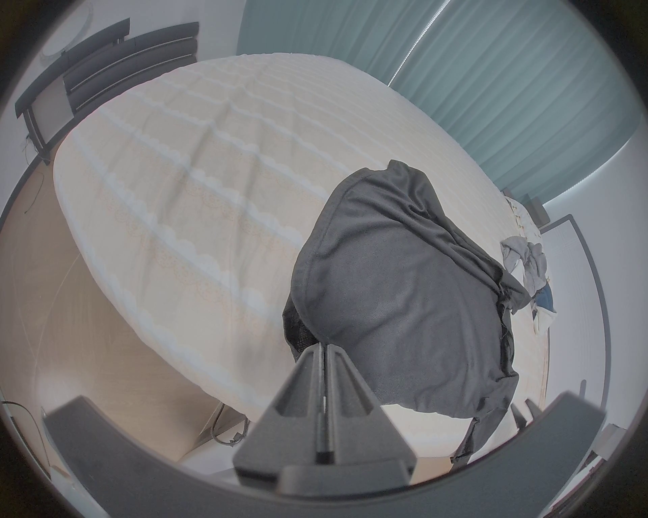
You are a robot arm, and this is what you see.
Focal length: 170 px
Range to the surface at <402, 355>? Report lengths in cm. 17.4 centimetres
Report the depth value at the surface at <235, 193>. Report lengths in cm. 17.6 centimetres
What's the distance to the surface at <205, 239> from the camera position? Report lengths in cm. 14.8 centimetres
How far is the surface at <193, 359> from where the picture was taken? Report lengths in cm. 11.4 centimetres
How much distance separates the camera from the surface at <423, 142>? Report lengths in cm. 47.4 centimetres
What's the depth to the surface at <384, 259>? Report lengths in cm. 21.2 centimetres
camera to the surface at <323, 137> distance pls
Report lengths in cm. 26.9 centimetres
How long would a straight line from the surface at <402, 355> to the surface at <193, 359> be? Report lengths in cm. 21.1 centimetres
